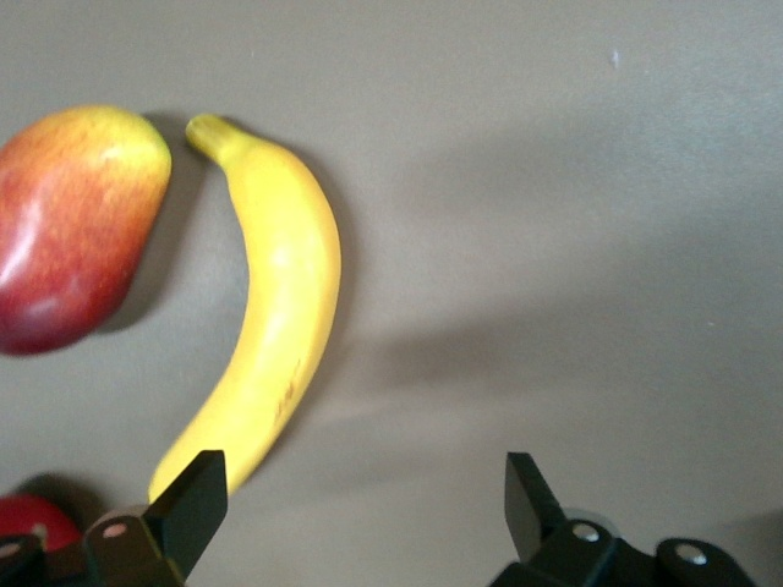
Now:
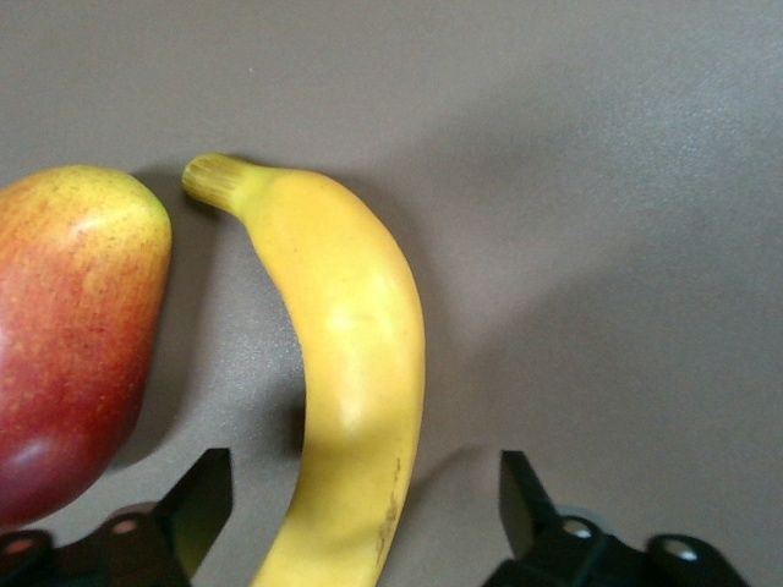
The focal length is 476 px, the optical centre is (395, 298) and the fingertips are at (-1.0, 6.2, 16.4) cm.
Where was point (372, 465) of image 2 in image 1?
[281, 359]
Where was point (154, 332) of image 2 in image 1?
[147, 238]
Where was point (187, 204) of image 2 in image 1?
[187, 149]
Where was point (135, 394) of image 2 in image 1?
[126, 280]
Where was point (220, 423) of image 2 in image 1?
[185, 316]
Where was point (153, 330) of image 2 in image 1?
[146, 237]
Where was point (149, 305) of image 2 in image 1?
[147, 219]
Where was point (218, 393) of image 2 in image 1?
[187, 293]
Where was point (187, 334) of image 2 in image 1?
[171, 245]
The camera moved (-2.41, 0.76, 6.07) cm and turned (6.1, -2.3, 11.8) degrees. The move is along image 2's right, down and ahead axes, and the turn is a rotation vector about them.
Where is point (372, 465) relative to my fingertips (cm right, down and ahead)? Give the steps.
Match in image 1: (281, 359)
Lens distortion: small
Without the rotation = (281, 359) rotated by (-6.1, 2.3, -11.8) degrees = (319, 431)
Disparity in x = 319 − 372 = -53 px
Pixels from centre = 319 − 395 = -76 px
Depth = (focal length × move right − pixels from centre × move ahead) / disparity = (476 × (-2.41) − (-76) × 6.07) / (-53) = (-1147.16 − (-461.32)) / (-53) = -685.84 / (-53) = 12.9 cm
Right of the camera = (x − centre x) × depth / focal length = (372 − 395) × 12.9 / 476 = -0.6 cm
Down from the camera = (y − centre y) × depth / focal length = (465 − 298) × 12.9 / 476 = 4.5 cm
Offset = (right, down, depth) − fingertips = (-0.6, 4.5, 12.9) − (-1.0, 6.2, 16.4) = (0.4, -1.7, -3.5) cm
Is that point where the fingertips would close? no
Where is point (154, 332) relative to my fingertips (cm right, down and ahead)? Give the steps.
Match in image 1: (147, 238)
Lens distortion: small, but the parallax is too slight for a reliable depth
Estimated depth ≈ 15.8 cm
Right of the camera = (x − centre x) × depth / focal length = (154 − 395) × 15.8 / 476 = -8.0 cm
Down from the camera = (y − centre y) × depth / focal length = (332 − 298) × 15.8 / 476 = 1.1 cm
Offset = (right, down, depth) − fingertips = (-8.0, 1.1, 15.8) − (-1.0, 6.2, 16.4) = (-7.0, -5.1, -0.6) cm
Is that point where the fingertips would close? no
